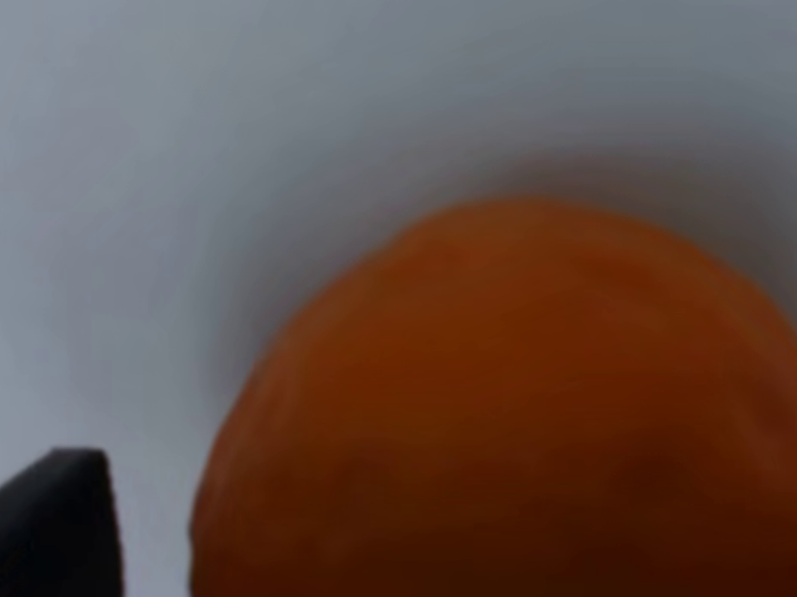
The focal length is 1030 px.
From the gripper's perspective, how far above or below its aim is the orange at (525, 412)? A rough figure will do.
2 centimetres up.
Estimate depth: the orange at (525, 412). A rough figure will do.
Approximately 9 centimetres.
